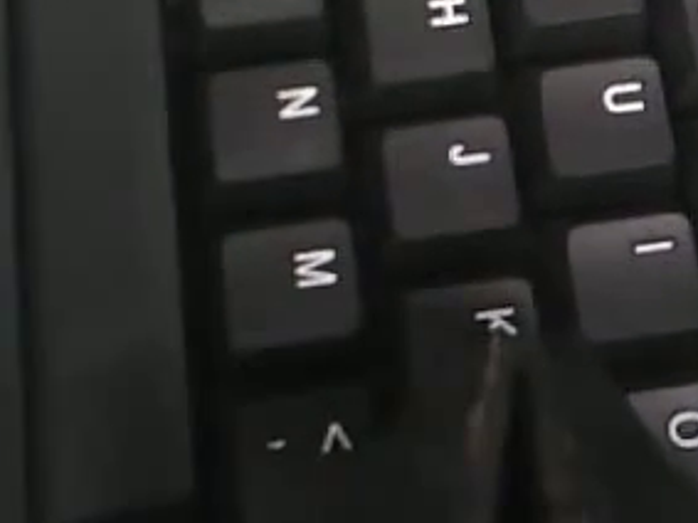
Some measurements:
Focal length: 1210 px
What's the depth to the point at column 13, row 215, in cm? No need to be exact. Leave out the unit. 14
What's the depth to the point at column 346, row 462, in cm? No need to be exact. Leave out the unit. 13
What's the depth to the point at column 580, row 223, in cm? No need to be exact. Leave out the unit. 14
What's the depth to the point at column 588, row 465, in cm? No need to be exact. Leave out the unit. 9
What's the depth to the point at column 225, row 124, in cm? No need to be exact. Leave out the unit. 14
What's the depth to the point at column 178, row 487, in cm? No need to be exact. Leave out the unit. 13
